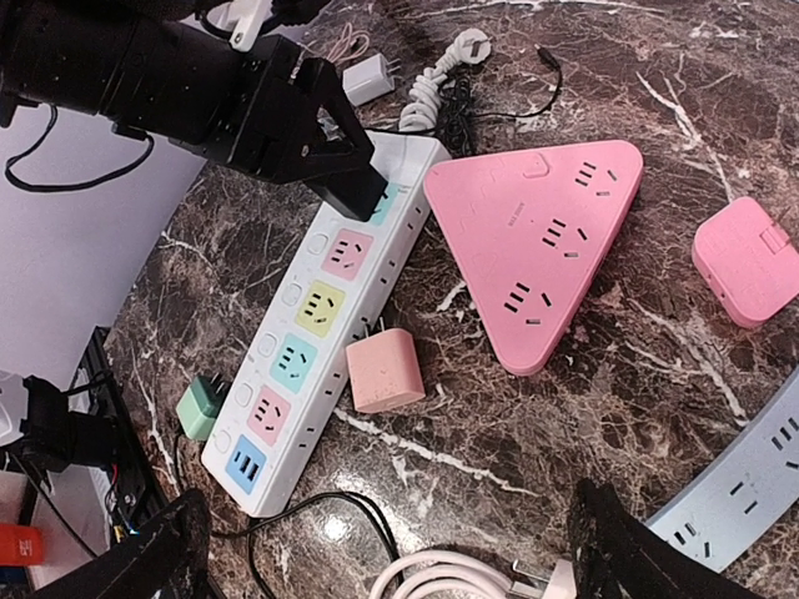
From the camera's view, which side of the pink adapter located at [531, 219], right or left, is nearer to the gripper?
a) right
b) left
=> b
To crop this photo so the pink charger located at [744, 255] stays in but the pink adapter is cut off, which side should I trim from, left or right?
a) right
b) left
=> b
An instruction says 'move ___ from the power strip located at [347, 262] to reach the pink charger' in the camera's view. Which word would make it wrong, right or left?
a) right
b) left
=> b
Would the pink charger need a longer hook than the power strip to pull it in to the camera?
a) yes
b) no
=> b
